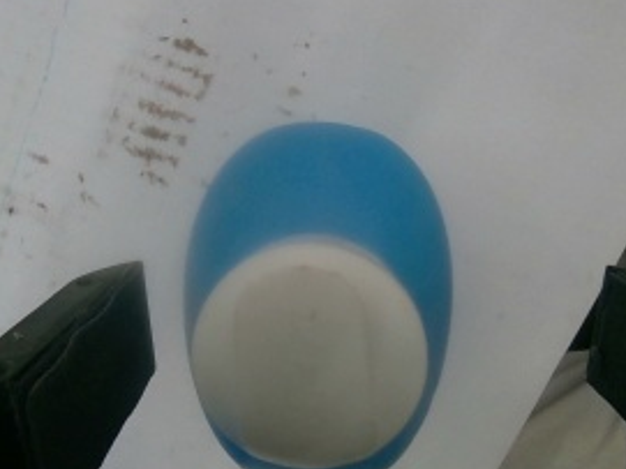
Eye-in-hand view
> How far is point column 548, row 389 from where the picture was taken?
16.4 inches
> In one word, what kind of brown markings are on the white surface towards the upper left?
Smudges
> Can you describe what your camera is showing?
I see a rounded blue object with a round off-white top between two dark gripper fingers, over a white surface with some brown marks.
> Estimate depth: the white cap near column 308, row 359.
2.3 inches
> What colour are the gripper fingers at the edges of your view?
Black or very dark
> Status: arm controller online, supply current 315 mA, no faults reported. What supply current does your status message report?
The supply current is 315 mA.
